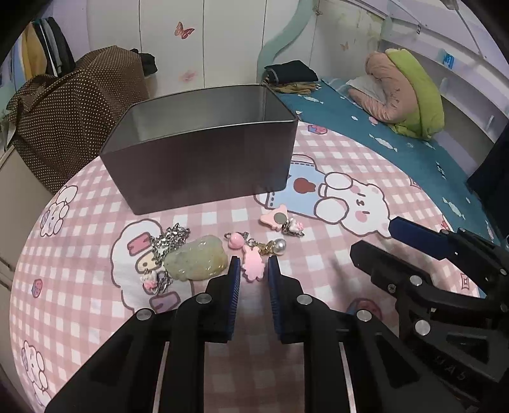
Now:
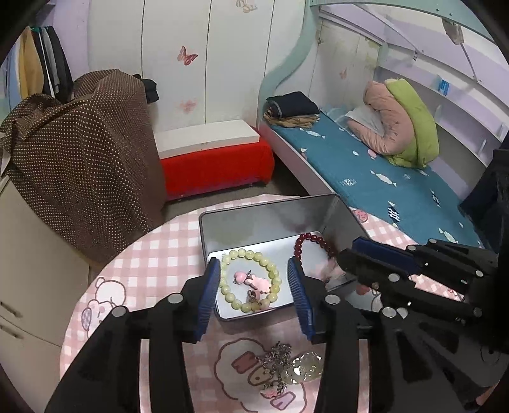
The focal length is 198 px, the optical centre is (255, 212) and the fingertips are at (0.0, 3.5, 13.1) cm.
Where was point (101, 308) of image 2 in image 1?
[57, 208]
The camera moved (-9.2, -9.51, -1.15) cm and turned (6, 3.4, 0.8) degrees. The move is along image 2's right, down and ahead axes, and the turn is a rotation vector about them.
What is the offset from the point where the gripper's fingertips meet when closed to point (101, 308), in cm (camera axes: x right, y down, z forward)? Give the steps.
Same point in image 1: (57, 208)
Lens distortion: too large to triangulate
Estimated depth ≈ 15.0 cm
Right of the camera ≈ -17.3 cm
Down from the camera ≈ 10.8 cm
Offset = (right, down, depth) − fingertips = (-17.3, 10.8, 15.0) − (0.0, 3.5, 13.1) = (-17.3, 7.3, 1.9) cm
Would closing now pinch that exact spot? no
